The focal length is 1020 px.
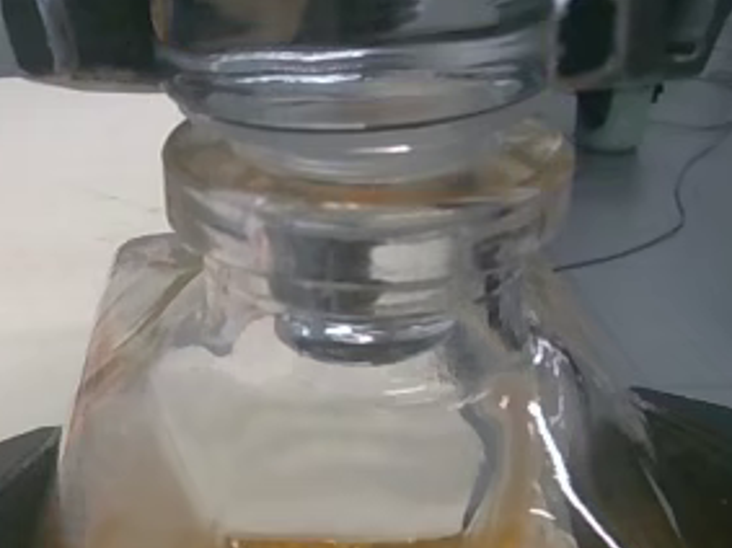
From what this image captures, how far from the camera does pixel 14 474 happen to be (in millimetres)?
75

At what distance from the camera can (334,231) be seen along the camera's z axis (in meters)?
0.07

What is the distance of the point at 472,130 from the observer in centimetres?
7.0

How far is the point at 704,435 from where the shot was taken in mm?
79

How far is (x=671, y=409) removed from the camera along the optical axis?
84mm

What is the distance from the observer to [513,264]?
79mm

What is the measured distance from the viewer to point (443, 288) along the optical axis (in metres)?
0.08

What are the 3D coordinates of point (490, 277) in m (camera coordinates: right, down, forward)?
(0.009, 0.000, 0.078)

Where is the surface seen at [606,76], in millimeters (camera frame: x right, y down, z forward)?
(13, -11, 59)

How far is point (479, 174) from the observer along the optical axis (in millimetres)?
73

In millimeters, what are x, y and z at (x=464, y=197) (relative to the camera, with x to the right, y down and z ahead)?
(7, -5, 72)

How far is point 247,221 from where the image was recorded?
7.2 cm
